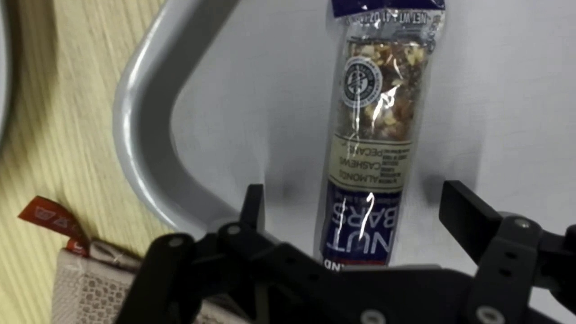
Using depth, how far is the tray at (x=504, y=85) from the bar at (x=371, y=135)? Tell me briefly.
About 6.8 centimeters, straight-line.
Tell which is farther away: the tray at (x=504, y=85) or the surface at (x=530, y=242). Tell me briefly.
That would be the tray at (x=504, y=85).
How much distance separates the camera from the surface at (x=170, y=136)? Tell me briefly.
16.0 centimeters or so.
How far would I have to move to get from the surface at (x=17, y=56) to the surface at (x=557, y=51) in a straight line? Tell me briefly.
Roughly 24.7 centimeters in a straight line.
